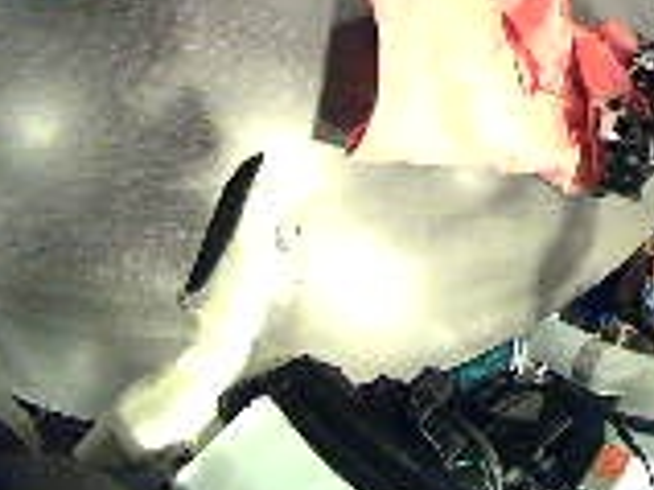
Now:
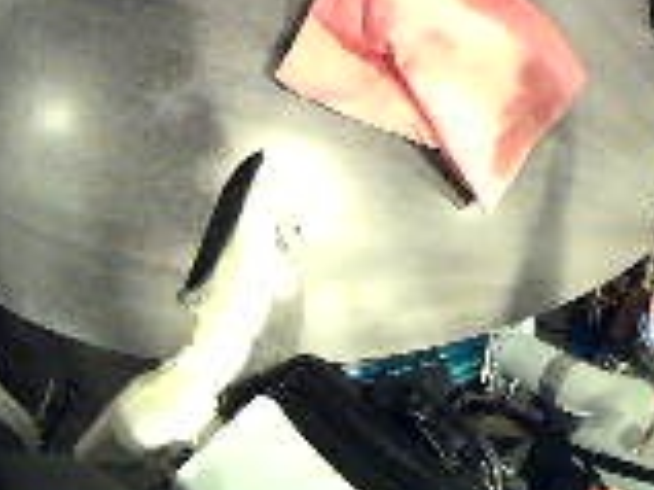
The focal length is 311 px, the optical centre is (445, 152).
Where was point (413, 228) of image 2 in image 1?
[457, 245]
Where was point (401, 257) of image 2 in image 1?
[446, 277]
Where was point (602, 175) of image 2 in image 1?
hidden
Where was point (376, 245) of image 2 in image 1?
[420, 270]
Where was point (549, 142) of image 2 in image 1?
hidden
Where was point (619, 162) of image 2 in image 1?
hidden
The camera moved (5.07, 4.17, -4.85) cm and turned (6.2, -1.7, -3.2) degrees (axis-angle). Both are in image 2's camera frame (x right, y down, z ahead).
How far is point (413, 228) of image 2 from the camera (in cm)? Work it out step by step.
Same point in image 1: (457, 245)
Lens distortion: small
Without the rotation = (457, 245) rotated by (-6.2, 1.7, 3.2) degrees = (461, 284)
Shift in y = 284 - 228 = 56 px
Pixels from centre = 284 - 152 = 132 px
Depth = (focal length * move down - pixels from centre * move ahead) / shift = (311 * 4.17 - 132 * (-4.85)) / 56 = (1296.87 - (-640.2)) / 56 = 1937.07 / 56 = 34.6 cm
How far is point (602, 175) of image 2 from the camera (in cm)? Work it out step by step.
Same point in image 1: hidden, so can't triangulate
Depth by eye ~ 59.4 cm
